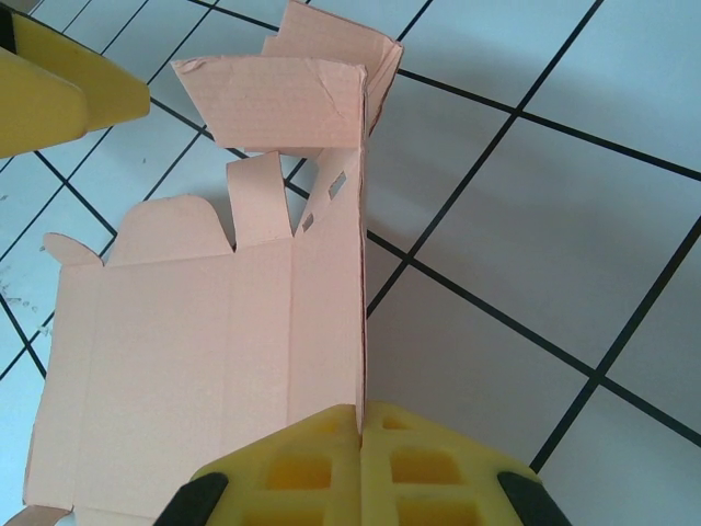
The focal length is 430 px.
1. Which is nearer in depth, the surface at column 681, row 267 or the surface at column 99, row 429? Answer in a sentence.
From the camera's viewpoint, the closer of the surface at column 681, row 267 and the surface at column 99, row 429 is the surface at column 681, row 267.
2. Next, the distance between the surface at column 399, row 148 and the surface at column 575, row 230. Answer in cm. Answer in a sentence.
Measured in 3D, the distance from the surface at column 399, row 148 to the surface at column 575, row 230 is 10.7 cm.
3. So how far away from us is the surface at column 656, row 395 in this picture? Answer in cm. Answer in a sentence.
The surface at column 656, row 395 has a depth from the camera of 16.7 cm.
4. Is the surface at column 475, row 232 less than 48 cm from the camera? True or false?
True.
